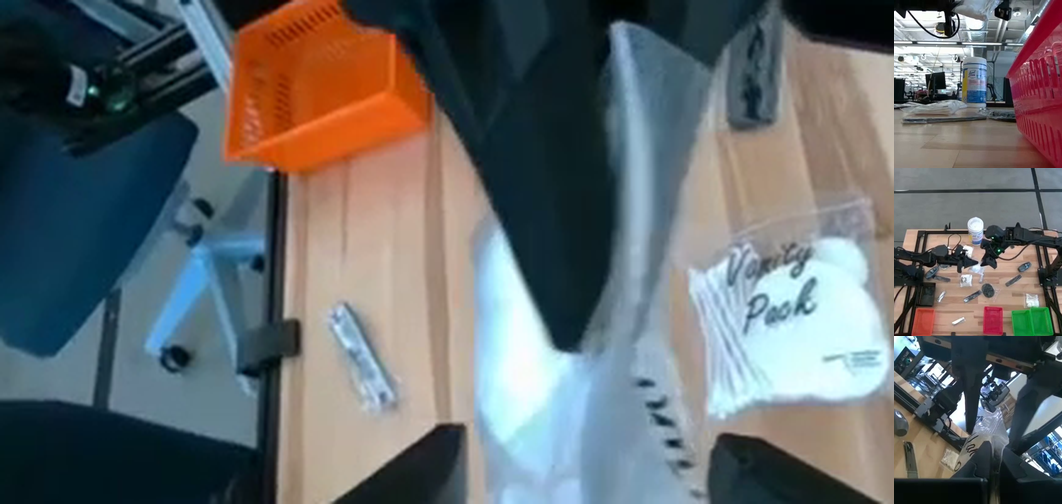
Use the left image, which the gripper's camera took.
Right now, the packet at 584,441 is 0.2 centimeters from the gripper tips.
